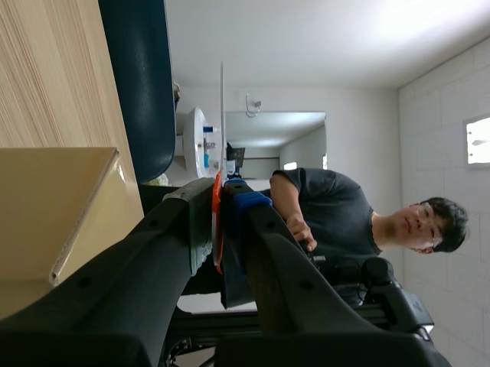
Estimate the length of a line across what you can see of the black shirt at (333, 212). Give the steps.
Physical span ≈ 38.3 cm
Endpoints: (311, 168), (359, 265)
Apparent span = √((359 - 311)² + (265 - 168)²) = 108 px
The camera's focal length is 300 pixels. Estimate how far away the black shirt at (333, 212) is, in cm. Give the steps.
Distance from the camera = focal length · physical span / apparent span = 300 · 38.3 / 108 = 106.4 cm
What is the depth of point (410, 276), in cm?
254.8
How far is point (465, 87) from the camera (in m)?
1.98
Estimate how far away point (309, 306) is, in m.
0.06
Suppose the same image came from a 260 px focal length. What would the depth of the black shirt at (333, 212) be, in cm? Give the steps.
Distance from the camera = focal length · physical span / apparent span = 260 · 38.3 / 108 = 92.2 cm
